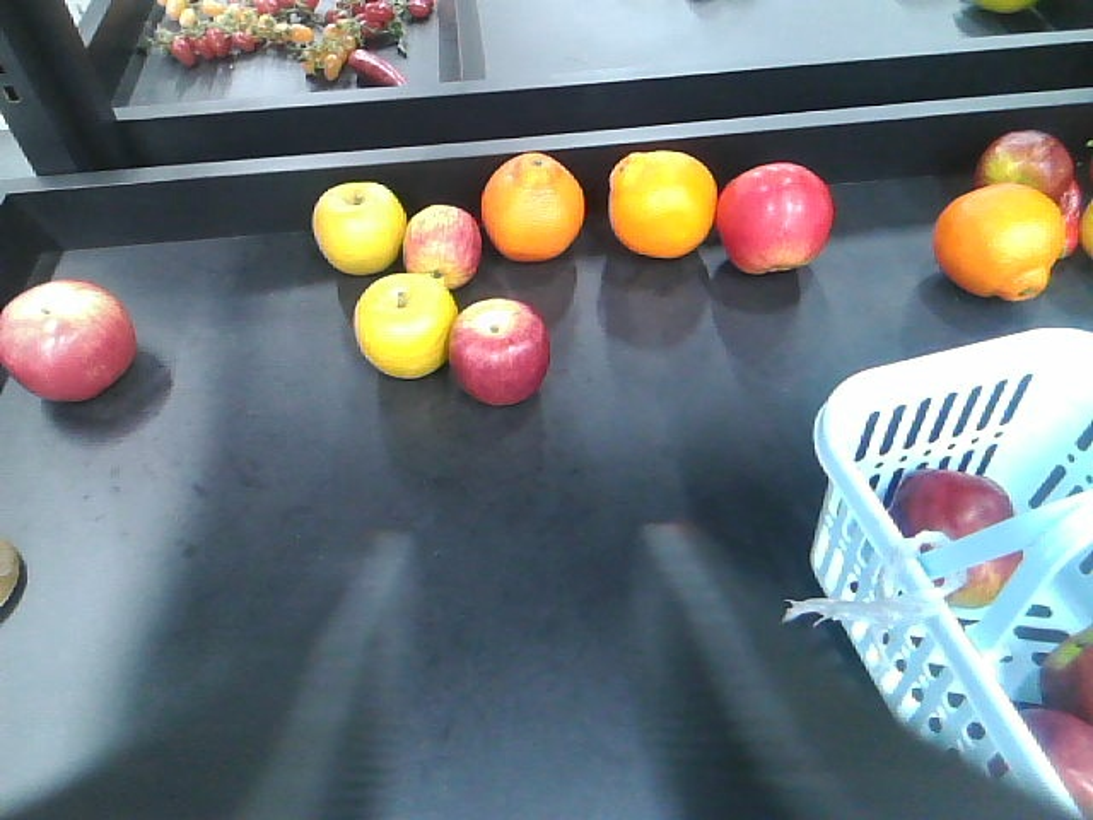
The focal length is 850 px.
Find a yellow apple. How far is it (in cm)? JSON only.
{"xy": [359, 221], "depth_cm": 70.7}
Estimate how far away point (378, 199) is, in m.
0.723
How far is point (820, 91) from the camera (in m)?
0.852
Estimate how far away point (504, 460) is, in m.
0.616
